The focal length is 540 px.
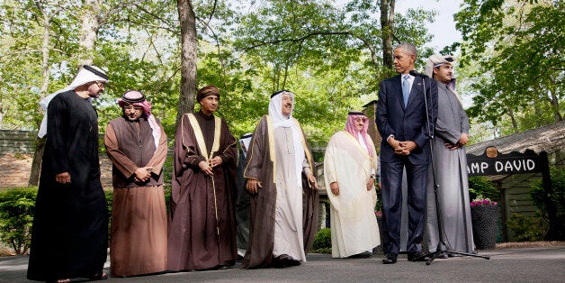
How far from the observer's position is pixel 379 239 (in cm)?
798

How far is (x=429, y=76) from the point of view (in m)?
6.41

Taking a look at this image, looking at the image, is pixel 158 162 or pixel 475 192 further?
pixel 475 192

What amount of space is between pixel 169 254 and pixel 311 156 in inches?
79.3

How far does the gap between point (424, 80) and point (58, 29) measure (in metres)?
15.8

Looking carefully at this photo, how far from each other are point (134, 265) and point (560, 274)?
4020 mm

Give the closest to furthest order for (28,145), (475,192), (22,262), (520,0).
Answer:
(22,262) → (475,192) → (520,0) → (28,145)

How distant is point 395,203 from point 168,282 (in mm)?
2382

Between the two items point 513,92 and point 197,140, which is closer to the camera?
point 197,140

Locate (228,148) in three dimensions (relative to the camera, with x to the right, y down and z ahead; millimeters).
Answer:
(-669, 83, 6664)

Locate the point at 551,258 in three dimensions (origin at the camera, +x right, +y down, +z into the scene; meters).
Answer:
(2.53, 1.10, 5.10)

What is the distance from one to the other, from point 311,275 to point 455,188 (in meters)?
2.17

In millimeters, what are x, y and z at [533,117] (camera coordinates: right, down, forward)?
(16634, -1583, 35969)

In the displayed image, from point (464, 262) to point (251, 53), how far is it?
43.1 ft

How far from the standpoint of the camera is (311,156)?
21.6 ft

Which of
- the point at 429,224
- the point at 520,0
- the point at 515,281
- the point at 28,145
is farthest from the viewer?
the point at 28,145

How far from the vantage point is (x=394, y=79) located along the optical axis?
589 centimetres

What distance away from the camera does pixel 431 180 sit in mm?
5828

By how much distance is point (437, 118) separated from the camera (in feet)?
19.3

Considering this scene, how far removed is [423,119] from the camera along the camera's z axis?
5.70m

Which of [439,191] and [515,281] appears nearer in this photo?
[515,281]

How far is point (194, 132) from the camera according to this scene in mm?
6535

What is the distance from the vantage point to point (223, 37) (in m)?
17.7
